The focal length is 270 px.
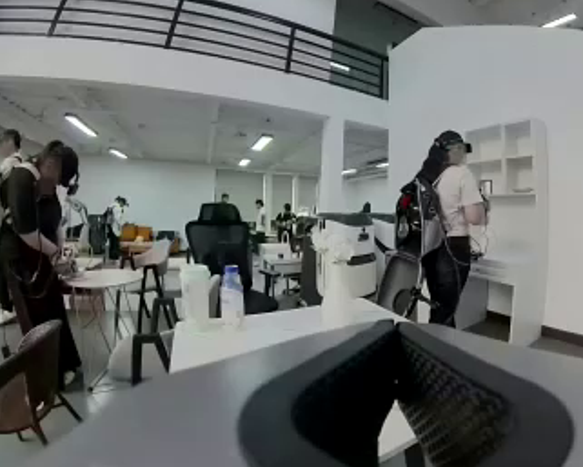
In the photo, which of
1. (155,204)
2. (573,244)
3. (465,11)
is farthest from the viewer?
(155,204)

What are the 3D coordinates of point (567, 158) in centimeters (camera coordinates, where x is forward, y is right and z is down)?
(138.5, 215.0, -54.1)

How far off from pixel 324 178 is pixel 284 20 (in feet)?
7.604

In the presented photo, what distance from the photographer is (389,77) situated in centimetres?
366.1

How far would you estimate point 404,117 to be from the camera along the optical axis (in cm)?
334.3

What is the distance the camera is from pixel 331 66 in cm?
361.2

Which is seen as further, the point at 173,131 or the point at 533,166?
the point at 173,131

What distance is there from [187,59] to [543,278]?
4.346 metres

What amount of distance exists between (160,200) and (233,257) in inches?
187.44

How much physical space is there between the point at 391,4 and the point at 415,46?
54.67 inches

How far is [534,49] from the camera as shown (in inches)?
57.90

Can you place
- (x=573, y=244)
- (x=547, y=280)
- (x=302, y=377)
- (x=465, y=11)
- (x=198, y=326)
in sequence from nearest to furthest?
1. (x=302, y=377)
2. (x=198, y=326)
3. (x=573, y=244)
4. (x=547, y=280)
5. (x=465, y=11)

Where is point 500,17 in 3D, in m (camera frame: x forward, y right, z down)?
(3.312, 3.871, -4.368)

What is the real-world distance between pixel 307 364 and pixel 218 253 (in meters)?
2.328

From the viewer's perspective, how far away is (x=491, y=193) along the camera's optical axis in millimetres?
2030

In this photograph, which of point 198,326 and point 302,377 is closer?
point 302,377

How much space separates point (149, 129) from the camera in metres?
4.761

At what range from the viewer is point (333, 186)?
3.631 metres

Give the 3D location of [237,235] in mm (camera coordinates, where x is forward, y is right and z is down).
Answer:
(2404, -455, 18)

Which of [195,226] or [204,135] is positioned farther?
[204,135]

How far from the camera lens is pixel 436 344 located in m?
0.083

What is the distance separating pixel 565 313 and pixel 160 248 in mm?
3658

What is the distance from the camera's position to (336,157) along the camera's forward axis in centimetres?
361.3
